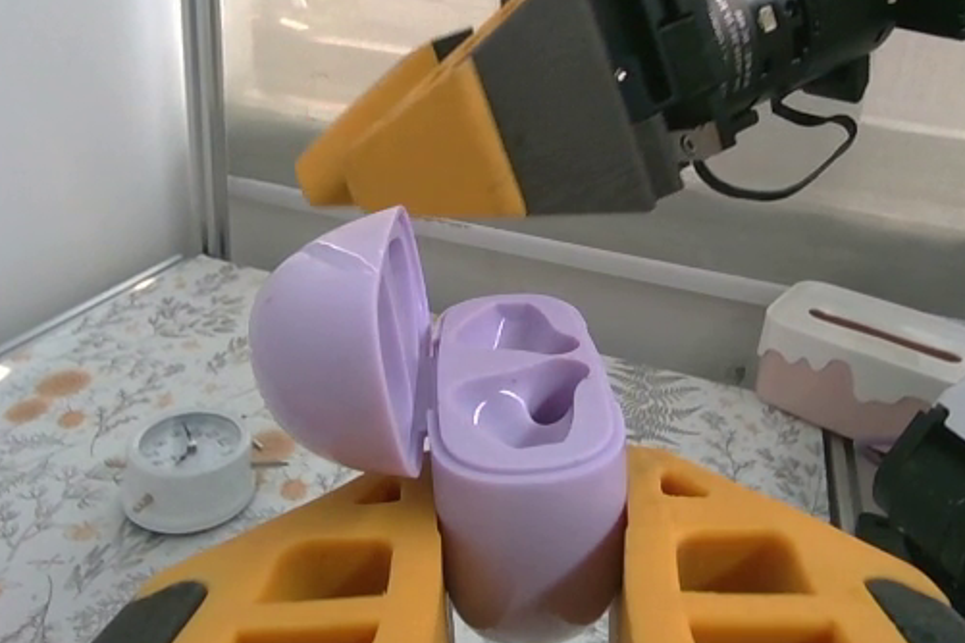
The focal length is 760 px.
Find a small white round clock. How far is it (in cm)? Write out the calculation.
Position in the image: (189, 478)
Opposite edges: (124, 472), (253, 472)
Apparent span = 253 - 124 = 129 px
Actual span ≈ 8.2 cm
Depth = focal length * actual span / apparent span = 760 * 8.2 / 129 = 48.3 cm
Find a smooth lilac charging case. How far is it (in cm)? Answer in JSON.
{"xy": [507, 391], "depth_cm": 8.0}
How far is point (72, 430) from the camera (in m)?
0.59
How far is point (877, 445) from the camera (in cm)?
65.1
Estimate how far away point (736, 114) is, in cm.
23.7
